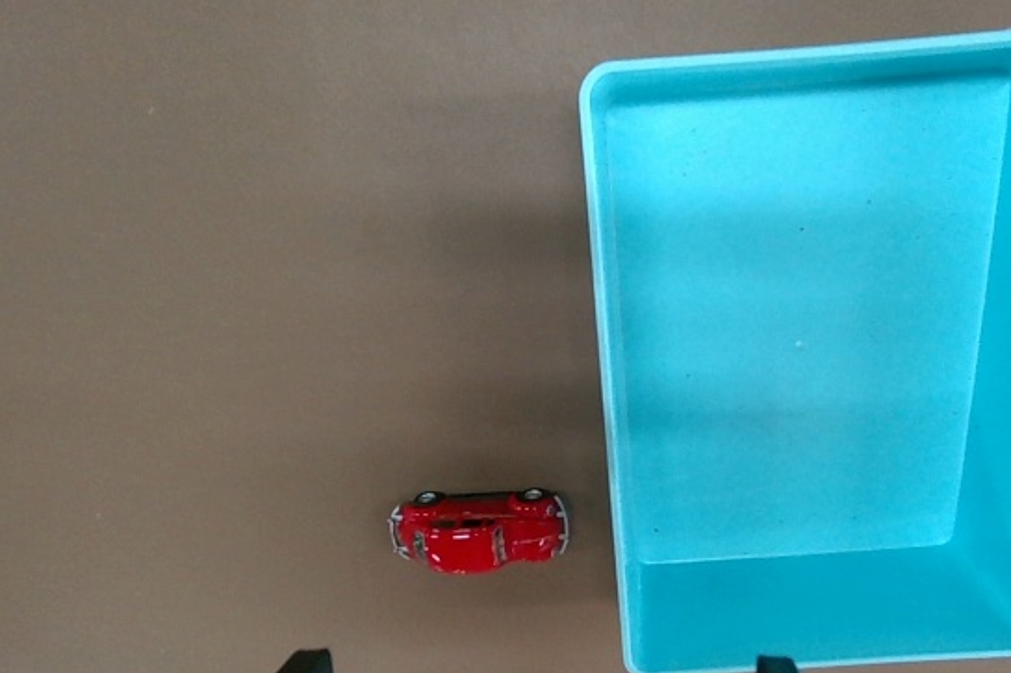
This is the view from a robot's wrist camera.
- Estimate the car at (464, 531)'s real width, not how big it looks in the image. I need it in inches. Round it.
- 2 inches
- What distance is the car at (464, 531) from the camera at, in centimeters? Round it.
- 45 centimeters
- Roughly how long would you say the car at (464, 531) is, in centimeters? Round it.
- 12 centimeters
